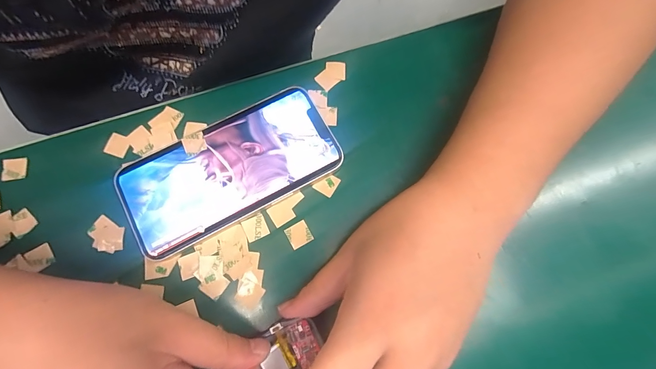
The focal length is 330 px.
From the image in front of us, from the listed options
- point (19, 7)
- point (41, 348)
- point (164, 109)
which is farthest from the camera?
point (164, 109)

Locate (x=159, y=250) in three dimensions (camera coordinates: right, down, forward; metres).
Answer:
(-0.107, 0.042, 0.211)

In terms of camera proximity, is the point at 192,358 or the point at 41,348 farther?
the point at 192,358

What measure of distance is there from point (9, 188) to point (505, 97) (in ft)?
1.076

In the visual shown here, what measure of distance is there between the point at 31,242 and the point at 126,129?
95 millimetres

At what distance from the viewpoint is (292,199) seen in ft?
0.754

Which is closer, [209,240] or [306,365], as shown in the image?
[306,365]

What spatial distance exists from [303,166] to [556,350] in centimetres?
22.7

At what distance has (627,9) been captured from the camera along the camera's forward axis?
18.1cm

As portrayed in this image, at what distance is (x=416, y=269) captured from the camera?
0.153 meters

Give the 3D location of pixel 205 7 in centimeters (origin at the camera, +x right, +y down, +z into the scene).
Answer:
(-7.7, -11.2, 20.9)

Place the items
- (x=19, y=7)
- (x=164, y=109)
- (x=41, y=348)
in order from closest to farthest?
(x=41, y=348)
(x=19, y=7)
(x=164, y=109)

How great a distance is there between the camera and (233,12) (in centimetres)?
21.4

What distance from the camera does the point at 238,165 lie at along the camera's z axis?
226mm

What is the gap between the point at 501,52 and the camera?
8.86 inches

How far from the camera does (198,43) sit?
0.776 feet

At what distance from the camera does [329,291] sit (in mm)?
190

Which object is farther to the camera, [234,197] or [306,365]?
[234,197]

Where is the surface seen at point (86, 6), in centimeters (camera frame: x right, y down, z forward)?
(-12.6, -9.3, 17.3)

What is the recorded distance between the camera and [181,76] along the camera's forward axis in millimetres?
253

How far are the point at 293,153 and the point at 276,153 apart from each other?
1.2 centimetres

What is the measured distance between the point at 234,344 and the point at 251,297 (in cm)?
3.7
